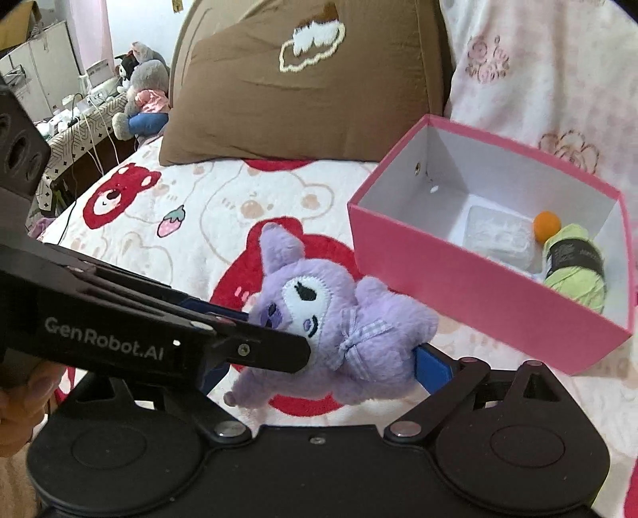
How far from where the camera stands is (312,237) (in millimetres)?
383

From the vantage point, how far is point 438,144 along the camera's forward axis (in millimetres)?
347

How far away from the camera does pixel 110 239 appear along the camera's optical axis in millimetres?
469

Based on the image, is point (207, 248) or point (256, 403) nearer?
point (256, 403)

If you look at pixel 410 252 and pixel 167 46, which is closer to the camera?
pixel 410 252

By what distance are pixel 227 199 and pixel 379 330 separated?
42.5 centimetres

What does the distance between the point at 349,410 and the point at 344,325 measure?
0.16 meters

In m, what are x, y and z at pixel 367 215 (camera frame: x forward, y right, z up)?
(0.245, 0.042, 0.051)

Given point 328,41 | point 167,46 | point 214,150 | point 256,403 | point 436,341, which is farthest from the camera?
point 167,46

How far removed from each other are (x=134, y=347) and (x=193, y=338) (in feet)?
0.06

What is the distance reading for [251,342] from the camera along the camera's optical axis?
107mm

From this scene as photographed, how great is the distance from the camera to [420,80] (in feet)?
1.10

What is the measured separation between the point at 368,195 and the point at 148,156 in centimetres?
67.8

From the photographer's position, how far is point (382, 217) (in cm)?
23.6

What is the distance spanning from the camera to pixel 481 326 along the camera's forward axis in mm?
258

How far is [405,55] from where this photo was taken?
31.9 centimetres

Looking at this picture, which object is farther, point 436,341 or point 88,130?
point 88,130

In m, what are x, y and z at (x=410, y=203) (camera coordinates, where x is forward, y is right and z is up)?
(0.380, 0.125, 0.099)

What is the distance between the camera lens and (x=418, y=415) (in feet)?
0.20

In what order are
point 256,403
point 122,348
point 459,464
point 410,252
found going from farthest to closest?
point 410,252, point 256,403, point 122,348, point 459,464

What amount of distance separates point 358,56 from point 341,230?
0.27m

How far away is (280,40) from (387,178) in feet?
1.20

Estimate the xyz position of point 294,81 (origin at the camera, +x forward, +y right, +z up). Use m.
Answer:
(0.414, -0.039, 0.323)
